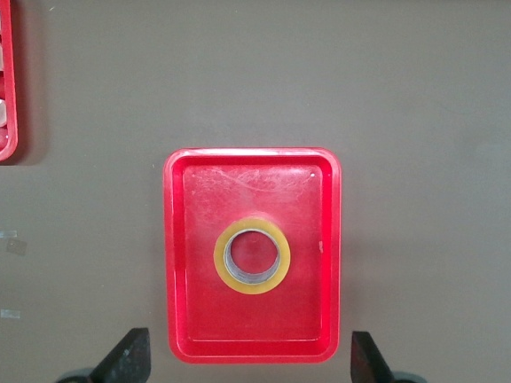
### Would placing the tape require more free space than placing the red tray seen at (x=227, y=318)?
no

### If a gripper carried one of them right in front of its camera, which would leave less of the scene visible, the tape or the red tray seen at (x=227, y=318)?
the red tray

